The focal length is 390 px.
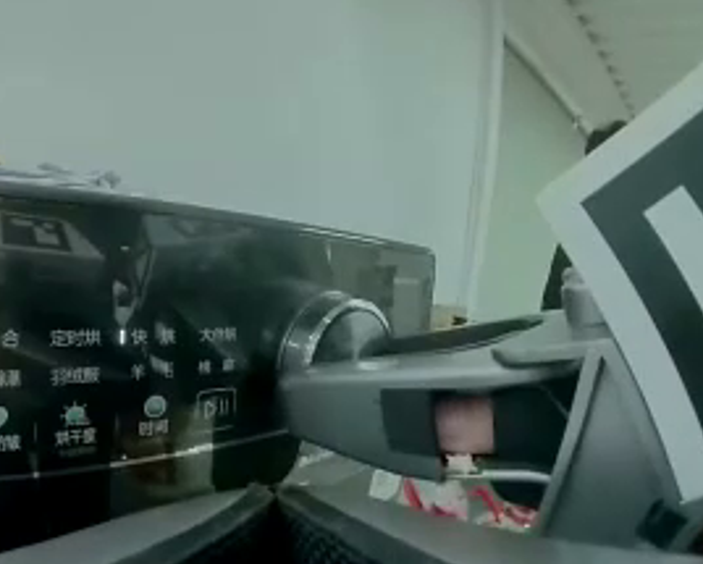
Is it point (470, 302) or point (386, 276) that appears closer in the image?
point (386, 276)

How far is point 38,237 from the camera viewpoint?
9.4cm

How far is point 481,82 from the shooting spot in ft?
5.55

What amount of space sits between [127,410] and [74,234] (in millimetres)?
63

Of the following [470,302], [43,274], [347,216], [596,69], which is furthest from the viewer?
[596,69]

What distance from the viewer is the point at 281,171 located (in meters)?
1.02

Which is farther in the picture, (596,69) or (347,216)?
(596,69)

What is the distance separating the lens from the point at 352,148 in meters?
1.19

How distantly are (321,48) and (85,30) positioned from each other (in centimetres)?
63.7

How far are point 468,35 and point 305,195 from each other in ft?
3.78

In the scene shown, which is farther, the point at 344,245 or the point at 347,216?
the point at 347,216

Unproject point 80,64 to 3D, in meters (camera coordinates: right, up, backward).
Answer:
(-0.523, 0.455, -0.625)

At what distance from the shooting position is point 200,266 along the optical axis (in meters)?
0.14

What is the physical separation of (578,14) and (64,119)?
3.04m

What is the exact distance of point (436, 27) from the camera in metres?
1.42

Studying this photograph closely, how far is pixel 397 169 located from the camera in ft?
4.42

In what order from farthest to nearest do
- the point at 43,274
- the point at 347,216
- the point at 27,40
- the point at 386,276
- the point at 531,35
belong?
the point at 531,35
the point at 347,216
the point at 27,40
the point at 386,276
the point at 43,274

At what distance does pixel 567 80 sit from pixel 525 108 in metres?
0.74

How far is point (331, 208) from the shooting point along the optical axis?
1.16 m

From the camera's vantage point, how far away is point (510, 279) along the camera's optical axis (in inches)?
93.65

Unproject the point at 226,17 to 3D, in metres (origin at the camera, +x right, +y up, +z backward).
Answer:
(-0.274, 0.650, -0.833)

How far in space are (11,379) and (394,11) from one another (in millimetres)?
1520

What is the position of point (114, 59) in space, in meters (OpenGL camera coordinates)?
(-0.471, 0.479, -0.672)
